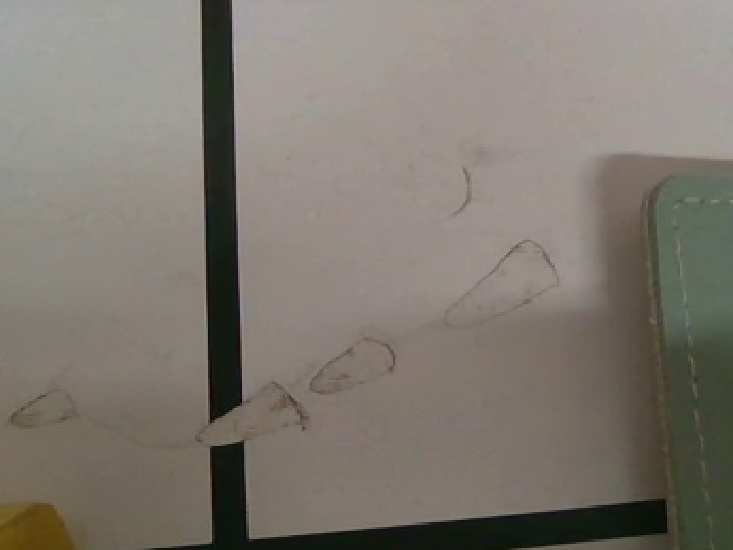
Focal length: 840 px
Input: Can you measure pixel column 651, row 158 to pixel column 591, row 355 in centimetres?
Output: about 2.7 centimetres
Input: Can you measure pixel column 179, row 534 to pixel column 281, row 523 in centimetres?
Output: about 1.2 centimetres
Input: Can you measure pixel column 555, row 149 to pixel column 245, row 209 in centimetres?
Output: about 4.0 centimetres
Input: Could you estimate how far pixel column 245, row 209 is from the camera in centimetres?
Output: about 10.7 centimetres
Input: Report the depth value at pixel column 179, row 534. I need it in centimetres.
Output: about 10.1 centimetres
